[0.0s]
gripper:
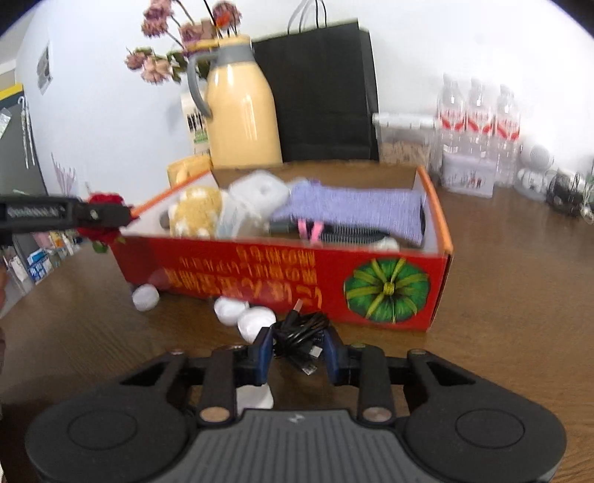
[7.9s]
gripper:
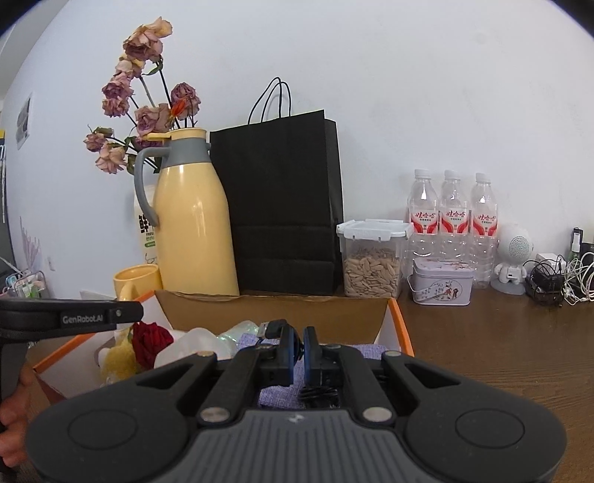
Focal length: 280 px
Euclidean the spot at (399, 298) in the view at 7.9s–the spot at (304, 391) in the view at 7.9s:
33.4 cm
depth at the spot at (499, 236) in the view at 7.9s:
43.1 cm
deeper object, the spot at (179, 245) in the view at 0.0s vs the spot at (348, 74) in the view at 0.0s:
The spot at (348, 74) in the view at 0.0s
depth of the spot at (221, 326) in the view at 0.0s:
22.2 cm
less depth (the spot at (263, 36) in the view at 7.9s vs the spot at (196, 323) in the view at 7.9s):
The spot at (196, 323) in the view at 7.9s
